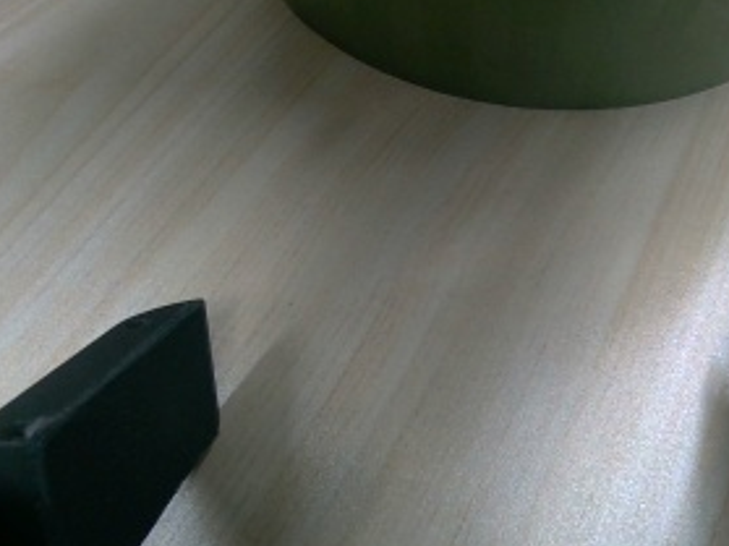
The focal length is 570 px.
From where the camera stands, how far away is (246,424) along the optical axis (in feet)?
0.336

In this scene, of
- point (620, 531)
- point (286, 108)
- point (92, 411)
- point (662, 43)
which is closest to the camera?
point (92, 411)

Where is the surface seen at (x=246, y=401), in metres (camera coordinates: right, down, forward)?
(-0.021, 0.023, 0.104)

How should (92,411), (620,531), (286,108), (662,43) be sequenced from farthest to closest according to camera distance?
(286,108)
(662,43)
(620,531)
(92,411)

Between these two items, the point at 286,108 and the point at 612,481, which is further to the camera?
the point at 286,108

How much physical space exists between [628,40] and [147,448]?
0.112 m

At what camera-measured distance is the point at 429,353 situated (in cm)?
10.4

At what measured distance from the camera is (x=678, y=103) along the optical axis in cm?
12.5

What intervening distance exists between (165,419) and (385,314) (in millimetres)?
45

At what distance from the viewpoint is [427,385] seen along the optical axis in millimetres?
102

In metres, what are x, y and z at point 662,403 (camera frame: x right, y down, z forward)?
(0.053, 0.023, 0.095)

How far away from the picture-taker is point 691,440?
9.1 cm

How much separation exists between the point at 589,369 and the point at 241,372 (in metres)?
0.064

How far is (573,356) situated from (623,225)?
3.1 cm

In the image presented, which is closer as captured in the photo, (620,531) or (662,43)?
(620,531)

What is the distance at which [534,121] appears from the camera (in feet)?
0.417

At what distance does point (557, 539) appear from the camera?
0.087 m

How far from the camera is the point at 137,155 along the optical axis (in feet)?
0.438

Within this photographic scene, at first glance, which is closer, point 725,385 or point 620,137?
point 725,385

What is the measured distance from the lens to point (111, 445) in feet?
0.222

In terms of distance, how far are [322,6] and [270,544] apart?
0.113m

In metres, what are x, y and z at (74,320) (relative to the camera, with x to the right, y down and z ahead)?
(-0.055, 0.009, 0.116)

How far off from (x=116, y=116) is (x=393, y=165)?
66mm
